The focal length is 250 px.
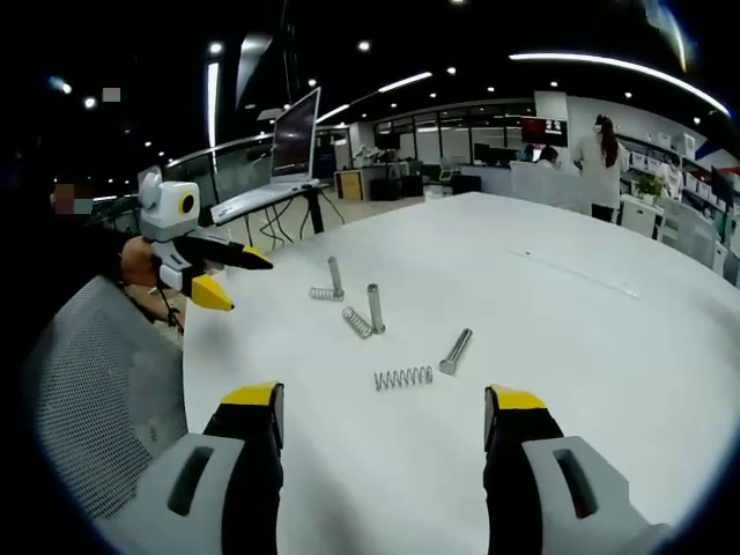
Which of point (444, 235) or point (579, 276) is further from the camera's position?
point (444, 235)

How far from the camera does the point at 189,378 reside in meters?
0.220

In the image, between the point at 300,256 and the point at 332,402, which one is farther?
the point at 300,256

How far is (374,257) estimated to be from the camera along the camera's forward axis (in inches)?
18.61

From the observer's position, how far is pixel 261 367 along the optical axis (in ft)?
0.788

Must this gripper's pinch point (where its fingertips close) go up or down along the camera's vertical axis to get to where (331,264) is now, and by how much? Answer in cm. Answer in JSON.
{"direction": "up", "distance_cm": 8.8}

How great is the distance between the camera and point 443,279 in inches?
14.55

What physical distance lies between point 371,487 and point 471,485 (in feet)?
0.226

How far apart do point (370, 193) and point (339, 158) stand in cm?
169.3

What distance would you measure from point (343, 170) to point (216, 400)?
5.564 m

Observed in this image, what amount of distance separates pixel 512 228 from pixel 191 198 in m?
0.665

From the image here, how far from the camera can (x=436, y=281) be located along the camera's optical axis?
36.4 centimetres

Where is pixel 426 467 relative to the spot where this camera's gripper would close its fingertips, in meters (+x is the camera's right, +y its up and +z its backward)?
(0.029, -0.069, -0.011)

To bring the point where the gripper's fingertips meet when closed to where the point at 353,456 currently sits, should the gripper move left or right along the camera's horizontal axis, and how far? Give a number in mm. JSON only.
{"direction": "left", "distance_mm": 24}

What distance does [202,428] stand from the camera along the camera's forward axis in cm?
16.2

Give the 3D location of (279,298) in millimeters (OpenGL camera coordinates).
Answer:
(-160, -25, -370)

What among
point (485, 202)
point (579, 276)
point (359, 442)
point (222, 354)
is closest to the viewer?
point (359, 442)

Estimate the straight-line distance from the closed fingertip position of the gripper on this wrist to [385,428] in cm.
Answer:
7.0

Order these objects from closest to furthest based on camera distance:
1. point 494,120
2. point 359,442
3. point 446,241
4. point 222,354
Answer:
1. point 359,442
2. point 222,354
3. point 446,241
4. point 494,120

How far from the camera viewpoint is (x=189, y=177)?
417.1 cm

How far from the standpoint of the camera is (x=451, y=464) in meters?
0.135

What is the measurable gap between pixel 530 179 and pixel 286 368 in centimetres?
125.8

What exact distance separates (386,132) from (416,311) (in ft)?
21.578

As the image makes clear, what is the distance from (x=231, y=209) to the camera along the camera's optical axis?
18.46 inches

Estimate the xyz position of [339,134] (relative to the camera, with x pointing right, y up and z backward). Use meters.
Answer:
(-1.032, 3.833, -5.438)

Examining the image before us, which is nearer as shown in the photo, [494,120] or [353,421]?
[353,421]

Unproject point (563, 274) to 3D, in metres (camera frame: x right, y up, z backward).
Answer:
(0.318, 0.015, -0.337)
